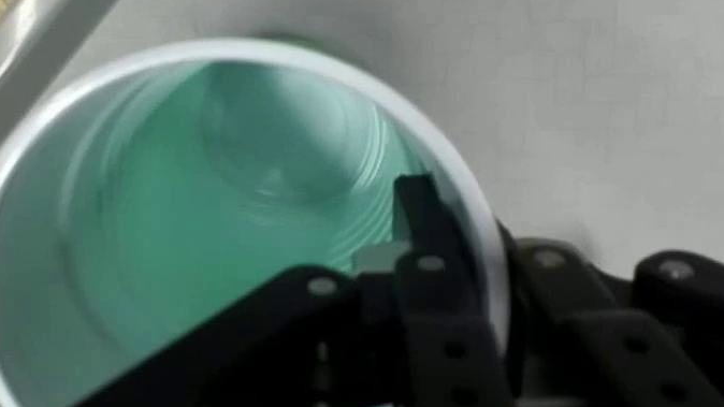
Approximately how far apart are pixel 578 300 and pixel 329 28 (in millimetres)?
138

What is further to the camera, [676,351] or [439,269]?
[439,269]

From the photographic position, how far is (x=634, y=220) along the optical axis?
256mm

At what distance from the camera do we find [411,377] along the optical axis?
0.09m

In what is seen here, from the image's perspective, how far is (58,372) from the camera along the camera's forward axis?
165 mm

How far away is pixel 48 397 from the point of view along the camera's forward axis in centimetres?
16.0

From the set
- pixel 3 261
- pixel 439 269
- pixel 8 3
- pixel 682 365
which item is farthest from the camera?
pixel 8 3

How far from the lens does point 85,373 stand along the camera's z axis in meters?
0.17

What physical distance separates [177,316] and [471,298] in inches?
4.19

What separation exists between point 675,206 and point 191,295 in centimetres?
15.2

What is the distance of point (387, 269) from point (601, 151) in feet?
0.45

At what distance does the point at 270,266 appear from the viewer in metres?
0.23

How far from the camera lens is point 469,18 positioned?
0.23m

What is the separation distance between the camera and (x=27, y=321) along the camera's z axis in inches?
6.36

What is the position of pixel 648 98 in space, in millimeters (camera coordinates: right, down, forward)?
(86, -32, 242)

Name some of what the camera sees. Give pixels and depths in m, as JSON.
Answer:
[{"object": "gray tray", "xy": [632, 12], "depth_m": 0.233}, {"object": "green plastic cup", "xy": [213, 223], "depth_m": 0.226}]

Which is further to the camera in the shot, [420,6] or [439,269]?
[420,6]

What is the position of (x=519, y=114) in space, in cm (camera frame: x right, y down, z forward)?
(4.8, -2.8, 24.3)
